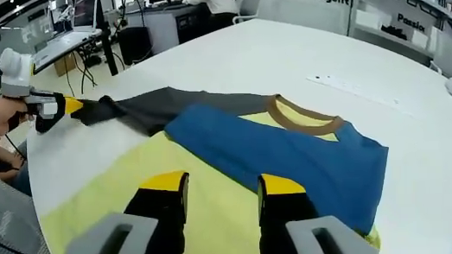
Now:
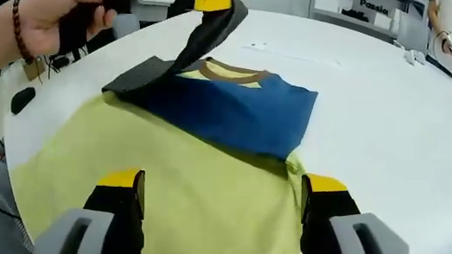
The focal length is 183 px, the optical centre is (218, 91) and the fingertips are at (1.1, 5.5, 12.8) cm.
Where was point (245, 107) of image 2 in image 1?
[327, 171]
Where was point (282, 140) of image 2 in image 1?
[364, 212]
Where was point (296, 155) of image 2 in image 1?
[375, 228]
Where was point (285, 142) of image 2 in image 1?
[366, 214]
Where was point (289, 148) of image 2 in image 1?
[370, 220]
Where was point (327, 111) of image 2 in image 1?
[398, 171]
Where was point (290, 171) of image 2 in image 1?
[368, 243]
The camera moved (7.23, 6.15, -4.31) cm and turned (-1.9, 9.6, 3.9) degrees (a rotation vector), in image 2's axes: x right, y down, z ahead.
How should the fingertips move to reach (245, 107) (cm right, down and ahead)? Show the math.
Match in image 1: (327, 171)
Lens distortion: too large to triangulate
Estimated depth ~ 25.3 cm
Right of the camera = (x - centre x) * depth / focal length = (245 - 218) * 25.3 / 183 = 3.7 cm
Down from the camera = (y - centre y) * depth / focal length = (107 - 91) * 25.3 / 183 = 2.2 cm
From the fingertips = (right, down, depth) - fingertips = (3.7, 2.2, 25.3) - (1.1, 5.5, 12.8) = (2.6, -3.3, 12.5) cm
Between the fingers? no
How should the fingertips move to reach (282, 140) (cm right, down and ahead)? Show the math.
Match in image 1: (364, 212)
Lens distortion: too large to triangulate
Estimated depth ~ 19.1 cm
Right of the camera ~ 7.1 cm
Down from the camera ~ 5.5 cm
From the fingertips = (right, down, depth) - fingertips = (7.1, 5.5, 19.1) - (1.1, 5.5, 12.8) = (6.0, 0.0, 6.3) cm
Between the fingers? no
